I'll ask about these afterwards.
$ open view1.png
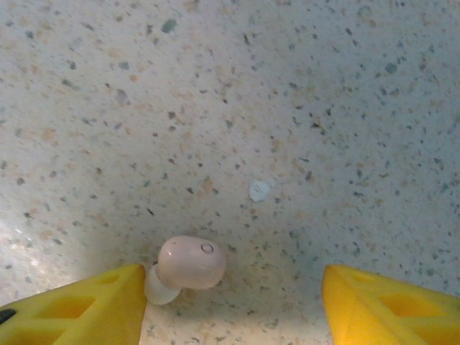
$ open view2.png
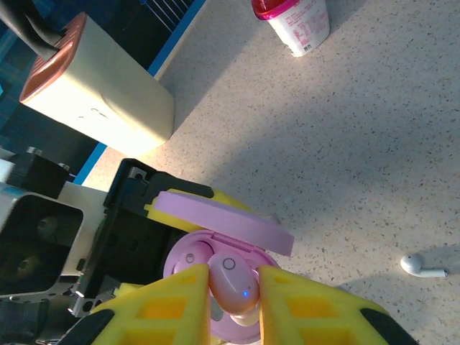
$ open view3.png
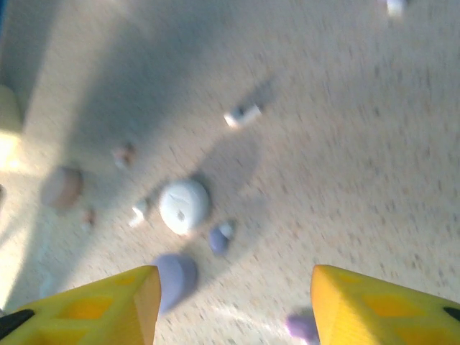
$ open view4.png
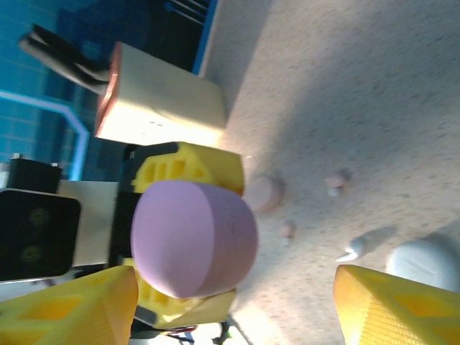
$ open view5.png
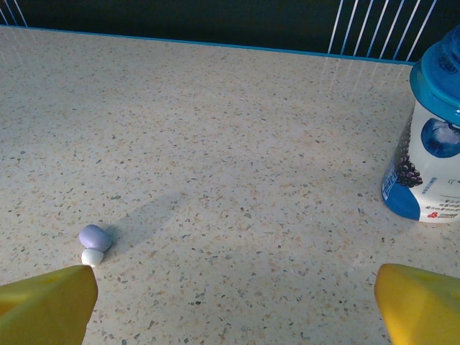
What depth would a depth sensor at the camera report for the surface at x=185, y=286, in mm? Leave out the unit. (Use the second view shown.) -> 75
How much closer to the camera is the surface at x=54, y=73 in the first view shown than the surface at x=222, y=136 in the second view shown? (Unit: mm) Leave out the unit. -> 357
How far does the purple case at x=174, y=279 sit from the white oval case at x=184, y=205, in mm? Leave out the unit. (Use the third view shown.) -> 63
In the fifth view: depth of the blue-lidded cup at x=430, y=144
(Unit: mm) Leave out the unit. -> 155
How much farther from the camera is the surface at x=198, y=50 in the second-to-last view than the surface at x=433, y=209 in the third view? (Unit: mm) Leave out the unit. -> 531
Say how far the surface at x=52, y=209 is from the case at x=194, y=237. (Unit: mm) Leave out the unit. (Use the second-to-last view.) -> 91
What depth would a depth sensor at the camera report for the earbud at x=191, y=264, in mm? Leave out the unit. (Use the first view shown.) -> 87
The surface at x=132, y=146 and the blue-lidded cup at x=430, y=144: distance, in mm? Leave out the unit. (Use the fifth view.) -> 224
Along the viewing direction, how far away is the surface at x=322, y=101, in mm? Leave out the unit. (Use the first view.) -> 105
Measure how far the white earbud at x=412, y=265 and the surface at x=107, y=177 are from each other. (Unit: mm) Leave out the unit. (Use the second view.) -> 540
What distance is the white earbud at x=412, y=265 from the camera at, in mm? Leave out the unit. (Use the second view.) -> 239
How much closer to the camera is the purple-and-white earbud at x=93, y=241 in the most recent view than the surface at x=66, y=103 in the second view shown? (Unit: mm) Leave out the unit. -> 232
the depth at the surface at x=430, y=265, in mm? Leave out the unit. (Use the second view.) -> 242
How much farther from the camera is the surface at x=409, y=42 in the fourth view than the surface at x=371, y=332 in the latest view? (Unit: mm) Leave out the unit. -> 117
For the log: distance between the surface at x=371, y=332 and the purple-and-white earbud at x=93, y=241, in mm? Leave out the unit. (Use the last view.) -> 172
